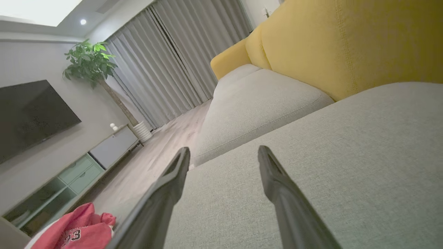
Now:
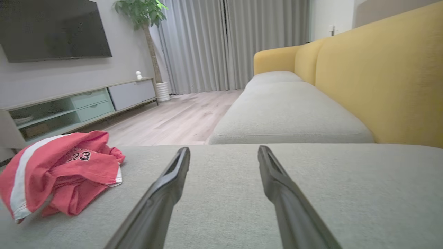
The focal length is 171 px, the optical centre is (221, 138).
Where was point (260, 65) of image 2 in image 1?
[219, 70]
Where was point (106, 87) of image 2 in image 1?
[87, 152]
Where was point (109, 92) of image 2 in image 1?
[92, 155]
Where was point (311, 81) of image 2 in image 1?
[267, 66]
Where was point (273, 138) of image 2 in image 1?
[246, 137]
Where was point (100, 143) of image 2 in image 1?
[87, 215]
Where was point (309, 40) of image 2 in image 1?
[251, 30]
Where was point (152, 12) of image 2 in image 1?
[101, 65]
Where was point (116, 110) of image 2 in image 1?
[106, 169]
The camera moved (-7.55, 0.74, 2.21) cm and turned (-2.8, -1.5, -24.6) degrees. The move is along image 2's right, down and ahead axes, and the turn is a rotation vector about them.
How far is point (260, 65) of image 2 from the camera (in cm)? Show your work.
In image 1: (219, 70)
Lens distortion: small
Corrected for the turn = (219, 70) rotated by (2.8, 1.5, 24.6) degrees = (254, 67)
Shift in x = 254 − 260 = -6 px, too small to triangulate
Estimated depth ≈ 260.0 cm
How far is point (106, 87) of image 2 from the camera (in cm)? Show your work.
In image 1: (87, 152)
Lens distortion: small
Corrected for the turn = (87, 152) rotated by (2.8, 1.5, 24.6) degrees = (101, 88)
Shift in x = 101 − 106 = -5 px, too small to triangulate
Estimated depth ≈ 208.4 cm
